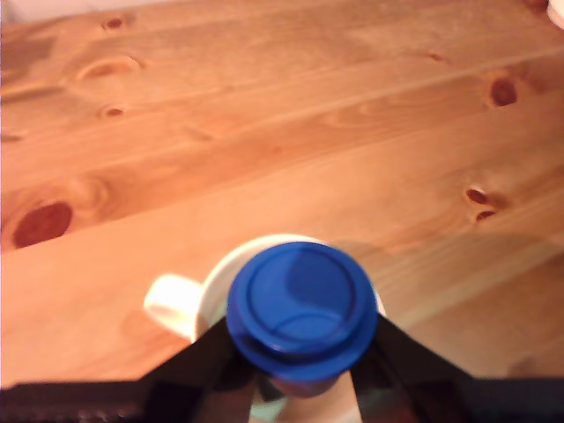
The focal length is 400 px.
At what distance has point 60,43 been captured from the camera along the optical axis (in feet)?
1.15

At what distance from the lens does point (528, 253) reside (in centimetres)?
29.4

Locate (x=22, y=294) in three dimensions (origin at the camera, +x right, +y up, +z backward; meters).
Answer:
(-0.154, -0.047, -0.235)

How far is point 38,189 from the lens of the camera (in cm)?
27.2

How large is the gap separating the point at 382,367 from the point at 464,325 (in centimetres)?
20.4

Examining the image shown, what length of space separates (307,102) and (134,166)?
0.15 metres

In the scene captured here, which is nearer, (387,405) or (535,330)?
(387,405)

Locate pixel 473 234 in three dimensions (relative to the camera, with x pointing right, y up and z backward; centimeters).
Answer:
(14.0, -1.5, -29.7)

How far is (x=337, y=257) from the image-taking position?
3.96 inches

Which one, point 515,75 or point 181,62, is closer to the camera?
point 181,62

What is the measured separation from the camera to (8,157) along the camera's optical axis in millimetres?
283

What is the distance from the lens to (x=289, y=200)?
29.2 cm

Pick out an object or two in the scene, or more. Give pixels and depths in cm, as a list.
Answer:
- blue capsule (303,307): 9.1 cm

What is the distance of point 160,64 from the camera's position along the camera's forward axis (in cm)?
35.0

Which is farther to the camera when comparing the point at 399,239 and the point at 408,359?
the point at 399,239

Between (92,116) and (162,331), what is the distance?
18.2 cm

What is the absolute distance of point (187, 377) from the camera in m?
0.08
